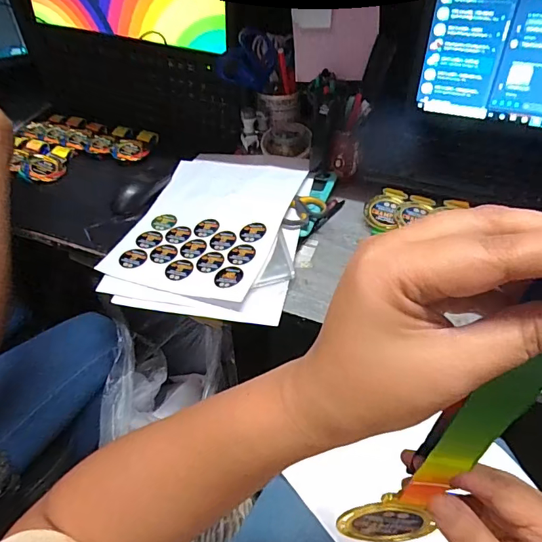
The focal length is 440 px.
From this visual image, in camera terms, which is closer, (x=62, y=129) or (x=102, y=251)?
(x=102, y=251)

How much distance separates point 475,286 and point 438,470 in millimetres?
143

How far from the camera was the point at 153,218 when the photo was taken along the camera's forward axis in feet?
2.10

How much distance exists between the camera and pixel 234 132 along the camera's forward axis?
2.515 ft

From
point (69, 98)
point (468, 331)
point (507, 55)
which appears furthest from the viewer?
point (69, 98)

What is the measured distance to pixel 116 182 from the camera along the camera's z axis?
0.72 meters

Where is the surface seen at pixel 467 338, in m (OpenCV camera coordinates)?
(0.073, 0.025, 0.164)

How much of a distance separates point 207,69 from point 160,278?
1.289 ft

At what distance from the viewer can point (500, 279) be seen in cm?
14.8

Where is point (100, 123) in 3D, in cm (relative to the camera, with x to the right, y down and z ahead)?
(-32.9, -28.3, 84.6)

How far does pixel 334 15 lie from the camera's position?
640 millimetres

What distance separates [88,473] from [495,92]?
67.8cm

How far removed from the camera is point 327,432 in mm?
191

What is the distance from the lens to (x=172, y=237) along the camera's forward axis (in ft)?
2.01

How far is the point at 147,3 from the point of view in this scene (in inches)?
30.73

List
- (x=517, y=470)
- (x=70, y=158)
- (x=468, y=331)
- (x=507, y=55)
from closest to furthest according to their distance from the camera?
(x=468, y=331) < (x=517, y=470) < (x=507, y=55) < (x=70, y=158)

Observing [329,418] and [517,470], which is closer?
[329,418]

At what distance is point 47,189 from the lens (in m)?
0.72

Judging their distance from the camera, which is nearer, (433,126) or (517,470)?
(517,470)

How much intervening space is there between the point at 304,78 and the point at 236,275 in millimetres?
367

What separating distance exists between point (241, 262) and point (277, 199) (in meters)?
0.12

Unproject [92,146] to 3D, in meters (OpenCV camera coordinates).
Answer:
(-0.319, -0.222, 0.787)

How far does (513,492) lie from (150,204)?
1.871 feet
